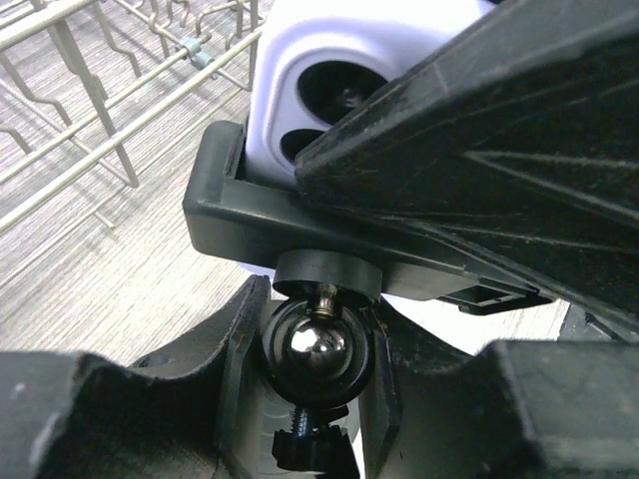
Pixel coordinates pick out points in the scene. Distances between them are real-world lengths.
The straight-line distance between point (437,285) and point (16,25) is 5.9 in.
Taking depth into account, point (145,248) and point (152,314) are 1.8 in apart.
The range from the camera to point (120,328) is 9.5 in.
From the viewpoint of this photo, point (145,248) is 10.4 in away.
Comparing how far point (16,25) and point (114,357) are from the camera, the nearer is point (16,25).
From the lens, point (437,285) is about 4.1 in away.
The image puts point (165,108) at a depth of 8.0 in.
